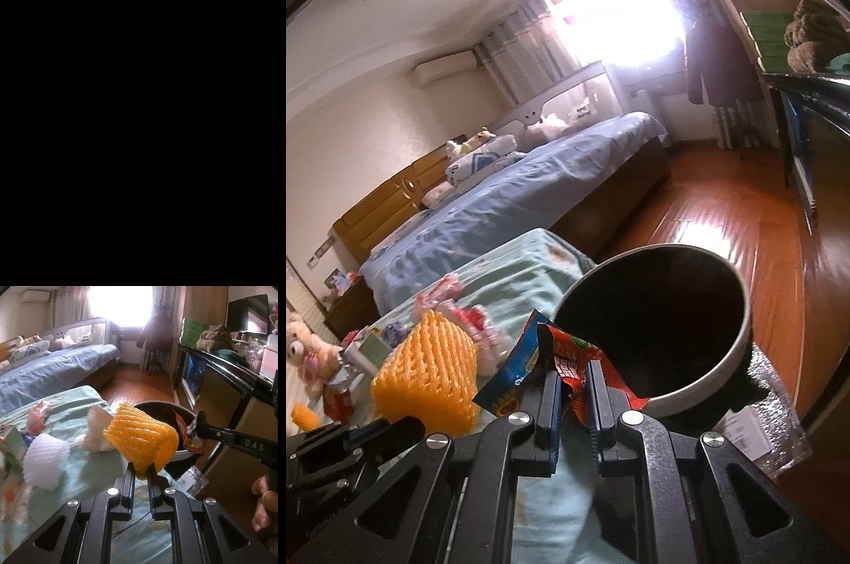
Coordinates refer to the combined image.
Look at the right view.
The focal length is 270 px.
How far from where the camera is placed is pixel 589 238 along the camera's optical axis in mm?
1100

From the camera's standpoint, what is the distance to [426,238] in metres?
0.684

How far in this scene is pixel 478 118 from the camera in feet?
8.466

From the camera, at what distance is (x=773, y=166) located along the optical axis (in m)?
1.220

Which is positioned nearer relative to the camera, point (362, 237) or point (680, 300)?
point (680, 300)

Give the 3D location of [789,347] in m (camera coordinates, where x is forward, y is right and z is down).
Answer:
(0.494, 0.567, 0.158)

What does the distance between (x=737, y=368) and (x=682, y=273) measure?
14.2 cm

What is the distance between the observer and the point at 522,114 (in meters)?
1.982

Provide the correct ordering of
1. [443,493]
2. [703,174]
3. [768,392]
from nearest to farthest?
[443,493], [768,392], [703,174]

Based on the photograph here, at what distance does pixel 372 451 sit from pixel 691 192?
1.603 m

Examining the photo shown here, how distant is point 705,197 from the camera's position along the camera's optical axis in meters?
1.233

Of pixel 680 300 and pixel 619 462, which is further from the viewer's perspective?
pixel 680 300

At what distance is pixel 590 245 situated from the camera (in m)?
1.114

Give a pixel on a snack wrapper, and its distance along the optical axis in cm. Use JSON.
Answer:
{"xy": [566, 369], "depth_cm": 11.2}

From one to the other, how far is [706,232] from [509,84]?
112.67 inches

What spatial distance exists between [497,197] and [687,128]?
6.895 feet

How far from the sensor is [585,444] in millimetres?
177

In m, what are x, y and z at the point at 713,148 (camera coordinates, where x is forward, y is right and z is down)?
(1.756, 1.178, -1.114)
